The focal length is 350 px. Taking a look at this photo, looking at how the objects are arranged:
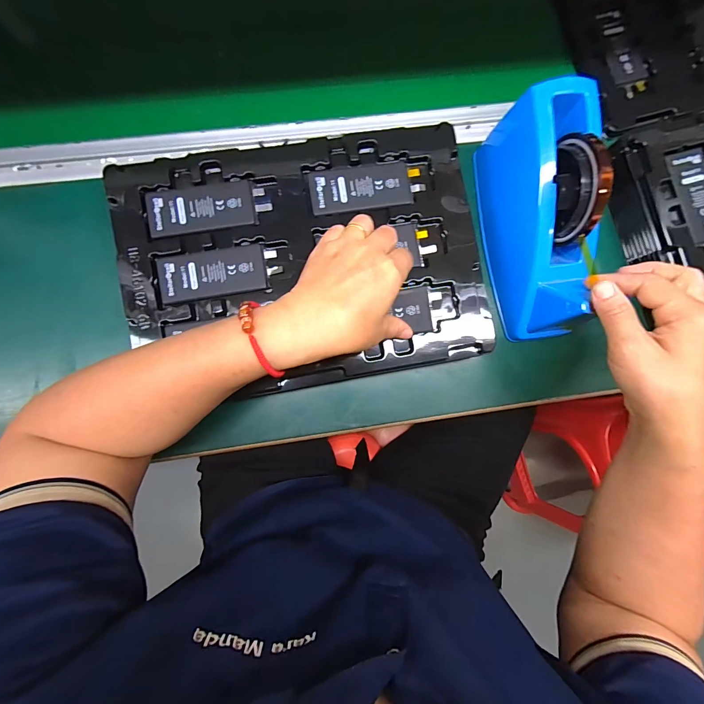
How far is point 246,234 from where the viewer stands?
1.052ft

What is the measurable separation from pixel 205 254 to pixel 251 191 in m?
0.07

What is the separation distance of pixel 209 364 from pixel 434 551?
263 mm

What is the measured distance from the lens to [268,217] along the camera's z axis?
327mm

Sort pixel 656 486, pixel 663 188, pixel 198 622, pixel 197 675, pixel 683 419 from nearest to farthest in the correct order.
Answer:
pixel 197 675 < pixel 198 622 < pixel 683 419 < pixel 656 486 < pixel 663 188

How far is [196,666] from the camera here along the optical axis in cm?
18.9

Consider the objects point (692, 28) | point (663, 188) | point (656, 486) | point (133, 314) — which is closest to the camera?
point (656, 486)

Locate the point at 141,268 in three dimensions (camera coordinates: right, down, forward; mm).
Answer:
(-190, -76, 313)

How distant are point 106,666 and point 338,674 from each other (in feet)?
0.37

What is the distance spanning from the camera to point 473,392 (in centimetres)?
37.8

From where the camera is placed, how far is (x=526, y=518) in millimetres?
861

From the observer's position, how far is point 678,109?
39.4cm

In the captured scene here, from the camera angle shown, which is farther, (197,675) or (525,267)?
(525,267)

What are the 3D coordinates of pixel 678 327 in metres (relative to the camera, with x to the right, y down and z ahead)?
(0.225, -0.018, 0.238)

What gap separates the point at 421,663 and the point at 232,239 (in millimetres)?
348

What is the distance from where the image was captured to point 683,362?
0.23 metres

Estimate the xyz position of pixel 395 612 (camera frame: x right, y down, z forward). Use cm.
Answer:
(3.0, 18.3, 24.4)

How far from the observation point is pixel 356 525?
0.35 m

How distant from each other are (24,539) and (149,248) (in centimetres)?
23.3

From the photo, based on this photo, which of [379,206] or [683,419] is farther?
[379,206]

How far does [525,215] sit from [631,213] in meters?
0.15

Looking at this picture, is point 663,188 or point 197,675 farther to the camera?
point 663,188

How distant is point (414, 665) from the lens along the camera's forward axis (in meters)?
0.21
